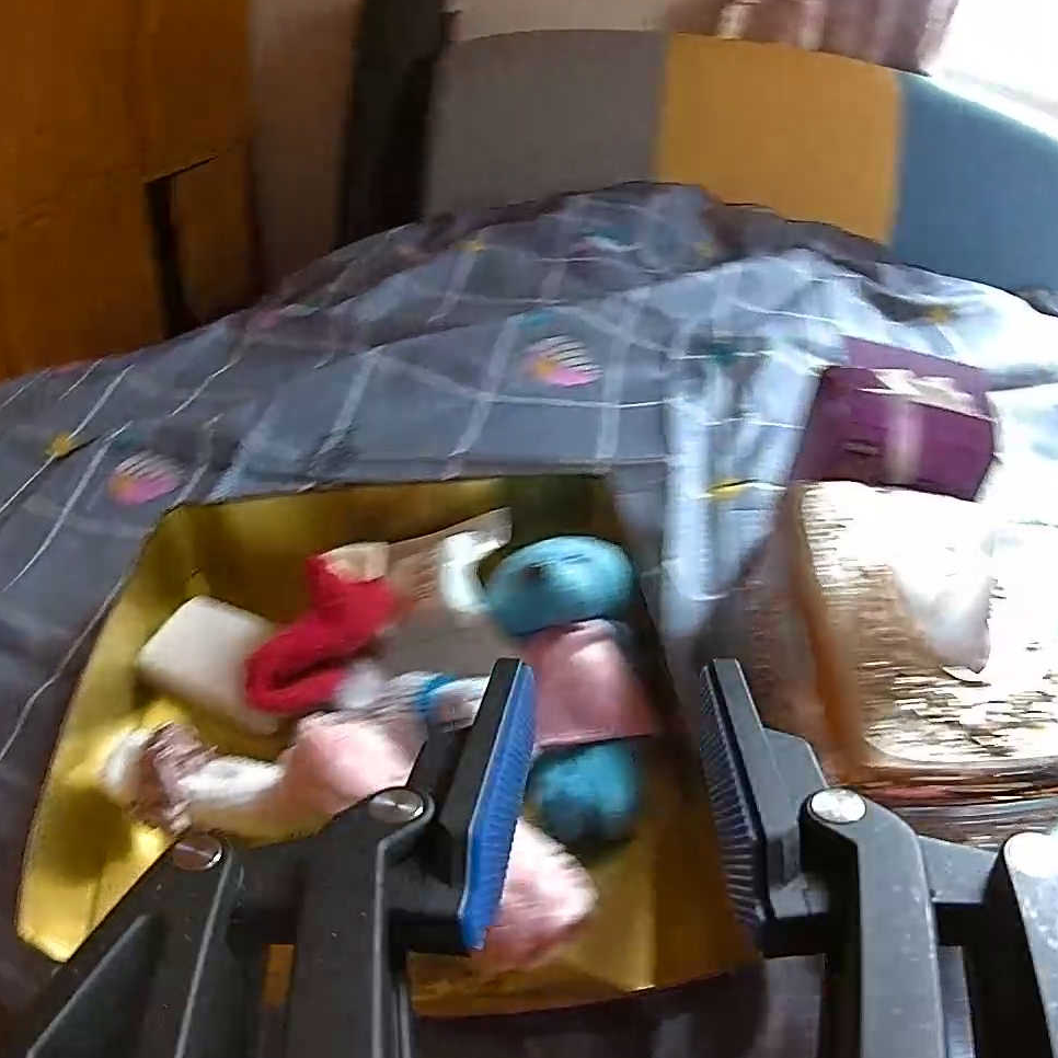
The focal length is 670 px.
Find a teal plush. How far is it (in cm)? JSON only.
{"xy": [560, 582], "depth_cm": 30.0}
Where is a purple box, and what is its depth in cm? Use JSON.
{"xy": [894, 418], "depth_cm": 31.4}
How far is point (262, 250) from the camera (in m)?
1.316
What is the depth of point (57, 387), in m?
0.548
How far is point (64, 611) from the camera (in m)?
0.326
